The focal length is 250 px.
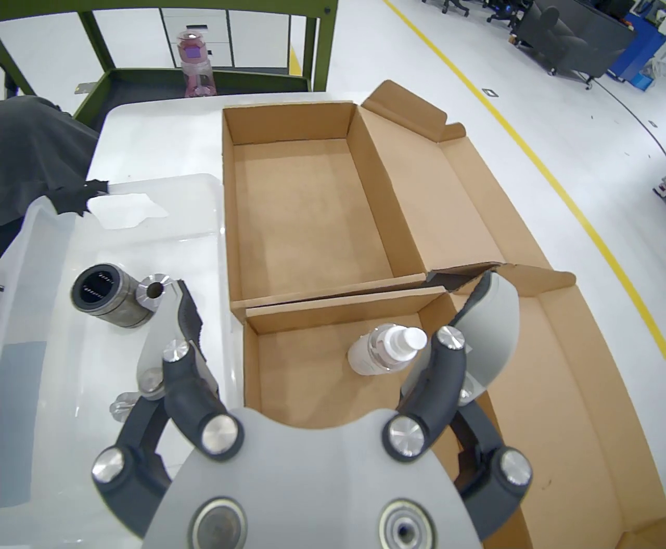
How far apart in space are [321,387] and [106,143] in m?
0.538

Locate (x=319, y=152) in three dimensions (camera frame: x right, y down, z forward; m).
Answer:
(-0.012, -0.198, 0.438)

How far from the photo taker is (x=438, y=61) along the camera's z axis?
80.35 inches

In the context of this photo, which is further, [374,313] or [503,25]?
[503,25]

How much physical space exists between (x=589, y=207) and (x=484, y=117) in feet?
2.926

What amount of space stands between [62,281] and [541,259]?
68.4 centimetres

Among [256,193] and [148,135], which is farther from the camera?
[148,135]

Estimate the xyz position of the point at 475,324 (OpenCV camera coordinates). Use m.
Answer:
(0.053, 0.021, 0.086)

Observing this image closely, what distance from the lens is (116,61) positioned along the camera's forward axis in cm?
156.5

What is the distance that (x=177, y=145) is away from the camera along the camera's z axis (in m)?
0.426

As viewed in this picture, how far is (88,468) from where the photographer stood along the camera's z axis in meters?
0.223

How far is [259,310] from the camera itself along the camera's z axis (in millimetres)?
240

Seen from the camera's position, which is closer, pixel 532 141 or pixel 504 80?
pixel 532 141

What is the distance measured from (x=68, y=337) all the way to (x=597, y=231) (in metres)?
2.134

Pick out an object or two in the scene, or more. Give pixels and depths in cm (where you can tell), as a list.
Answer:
- black linear bearing (102,296)
- silver bushing (154,289): 26.5 cm
- small white spray bottle (384,348): 18.8 cm
- clear plastic bin (156,233)

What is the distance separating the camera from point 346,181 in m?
0.413

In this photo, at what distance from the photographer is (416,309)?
1.009 feet

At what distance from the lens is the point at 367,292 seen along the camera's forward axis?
0.267m
